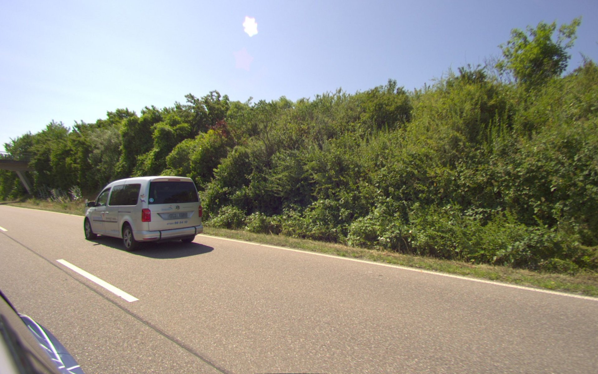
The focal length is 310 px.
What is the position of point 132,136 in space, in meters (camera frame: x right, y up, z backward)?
(-13.49, 4.00, -25.94)

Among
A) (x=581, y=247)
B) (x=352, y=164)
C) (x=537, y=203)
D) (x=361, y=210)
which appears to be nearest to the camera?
(x=581, y=247)

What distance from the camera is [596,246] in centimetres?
650

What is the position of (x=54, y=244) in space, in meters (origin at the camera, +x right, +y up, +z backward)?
(-6.82, -1.62, -8.85)

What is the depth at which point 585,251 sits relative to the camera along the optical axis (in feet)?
20.6

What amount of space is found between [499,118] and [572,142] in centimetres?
254

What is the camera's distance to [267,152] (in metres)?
15.0

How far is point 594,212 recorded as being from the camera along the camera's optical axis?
6.58m

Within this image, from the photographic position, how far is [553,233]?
21.7 ft

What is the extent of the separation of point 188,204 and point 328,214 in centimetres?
566

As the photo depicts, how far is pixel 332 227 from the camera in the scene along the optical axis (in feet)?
33.6

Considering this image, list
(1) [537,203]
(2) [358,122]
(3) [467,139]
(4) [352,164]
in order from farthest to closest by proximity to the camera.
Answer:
(2) [358,122] → (4) [352,164] → (3) [467,139] → (1) [537,203]

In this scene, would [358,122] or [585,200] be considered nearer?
[585,200]

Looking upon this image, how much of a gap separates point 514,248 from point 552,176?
2284 mm

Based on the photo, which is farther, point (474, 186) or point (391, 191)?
point (391, 191)

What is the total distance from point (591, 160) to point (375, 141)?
613cm

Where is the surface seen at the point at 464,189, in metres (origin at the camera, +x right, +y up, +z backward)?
(4.71, -0.08, -8.60)

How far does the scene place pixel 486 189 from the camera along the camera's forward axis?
817 cm

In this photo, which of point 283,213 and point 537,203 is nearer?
point 537,203

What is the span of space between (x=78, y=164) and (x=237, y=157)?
27438 mm

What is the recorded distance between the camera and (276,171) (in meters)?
13.3

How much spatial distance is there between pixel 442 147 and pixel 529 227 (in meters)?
3.37

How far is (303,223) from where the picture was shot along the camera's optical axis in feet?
35.5
